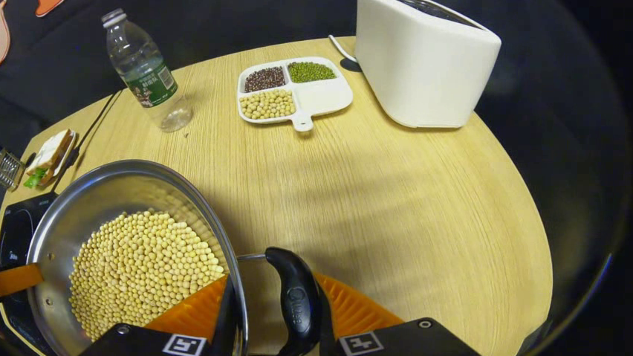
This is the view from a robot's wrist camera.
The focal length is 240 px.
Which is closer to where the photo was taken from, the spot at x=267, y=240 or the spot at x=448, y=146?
spot at x=267, y=240
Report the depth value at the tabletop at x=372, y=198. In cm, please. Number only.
23.4
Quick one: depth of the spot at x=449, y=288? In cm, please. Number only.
17.8
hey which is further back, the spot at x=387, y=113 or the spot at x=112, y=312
spot at x=387, y=113
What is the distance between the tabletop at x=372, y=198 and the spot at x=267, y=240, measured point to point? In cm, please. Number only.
11.3
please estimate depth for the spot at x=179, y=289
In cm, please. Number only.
16.0
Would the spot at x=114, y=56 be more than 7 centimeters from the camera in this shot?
Yes.
